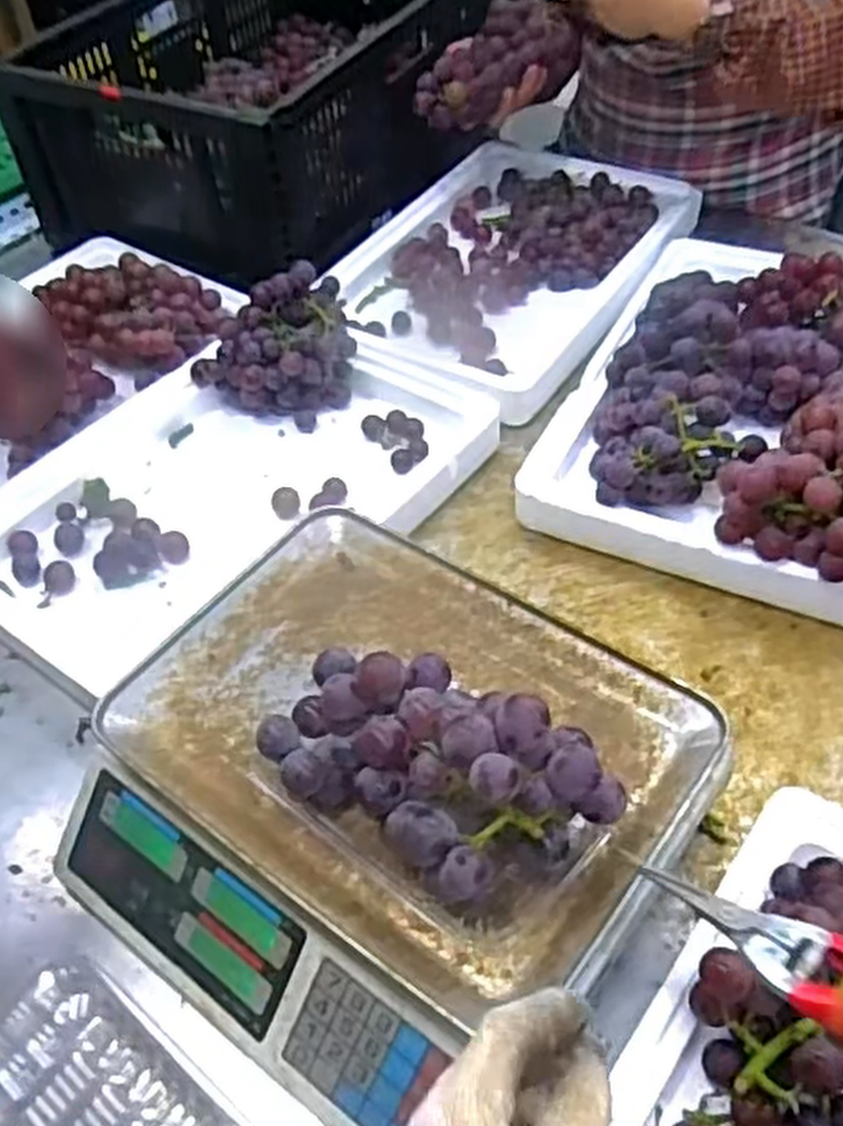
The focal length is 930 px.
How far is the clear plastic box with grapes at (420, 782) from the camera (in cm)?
49.7
